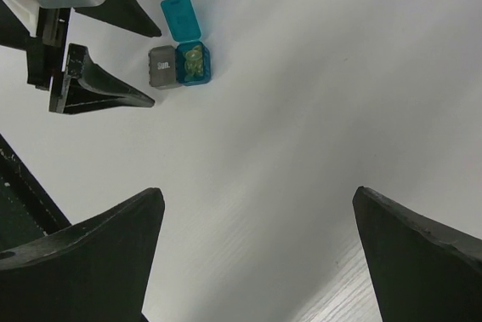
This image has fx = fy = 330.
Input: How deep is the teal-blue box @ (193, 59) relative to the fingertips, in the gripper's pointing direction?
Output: 19 centimetres
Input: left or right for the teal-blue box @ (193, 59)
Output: left
